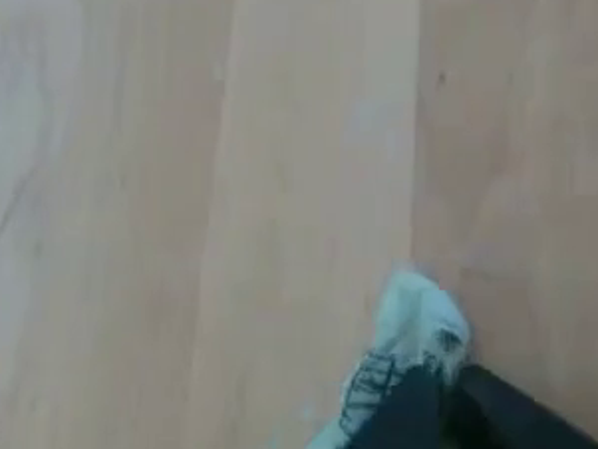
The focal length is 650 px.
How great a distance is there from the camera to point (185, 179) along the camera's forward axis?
0.506 ft

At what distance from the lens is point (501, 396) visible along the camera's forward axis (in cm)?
8.7

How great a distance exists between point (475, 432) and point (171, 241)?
8.7cm

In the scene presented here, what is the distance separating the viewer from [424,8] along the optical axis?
0.460 ft

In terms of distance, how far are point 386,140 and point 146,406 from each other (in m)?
0.075

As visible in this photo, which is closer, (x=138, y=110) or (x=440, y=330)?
(x=440, y=330)

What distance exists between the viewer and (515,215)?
115 mm

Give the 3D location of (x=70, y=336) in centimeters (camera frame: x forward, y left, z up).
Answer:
(15.4, 5.2, -2.6)

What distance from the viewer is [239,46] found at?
6.33 inches

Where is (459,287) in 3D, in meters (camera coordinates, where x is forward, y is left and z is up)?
(0.116, -0.030, -0.012)

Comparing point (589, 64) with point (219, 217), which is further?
point (219, 217)

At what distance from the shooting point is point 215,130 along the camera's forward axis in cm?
15.5

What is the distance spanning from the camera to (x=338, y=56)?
146 millimetres

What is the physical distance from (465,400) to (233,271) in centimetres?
6.3

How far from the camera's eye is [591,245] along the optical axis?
0.107 metres

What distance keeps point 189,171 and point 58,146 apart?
0.146 ft

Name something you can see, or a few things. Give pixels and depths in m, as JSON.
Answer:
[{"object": "pale green-and-white packet", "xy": [406, 350], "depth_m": 0.115}]

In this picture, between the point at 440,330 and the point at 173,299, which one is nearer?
the point at 440,330
